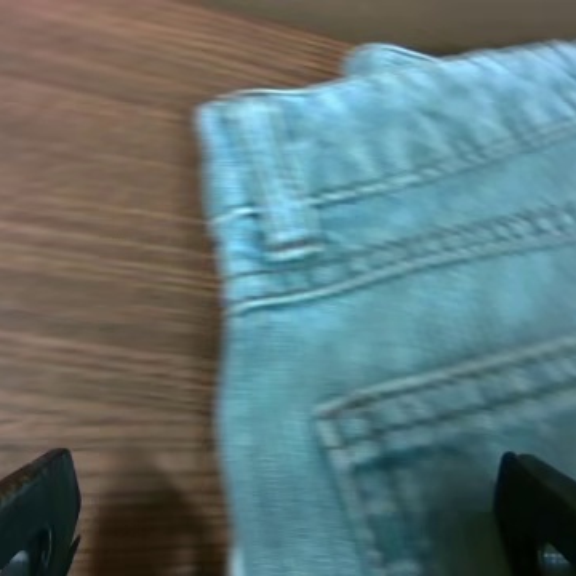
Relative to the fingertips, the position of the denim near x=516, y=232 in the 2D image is higher.
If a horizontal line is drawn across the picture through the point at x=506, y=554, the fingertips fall above it.
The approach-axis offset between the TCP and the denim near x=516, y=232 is 5.4 cm.
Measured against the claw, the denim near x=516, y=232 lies right.
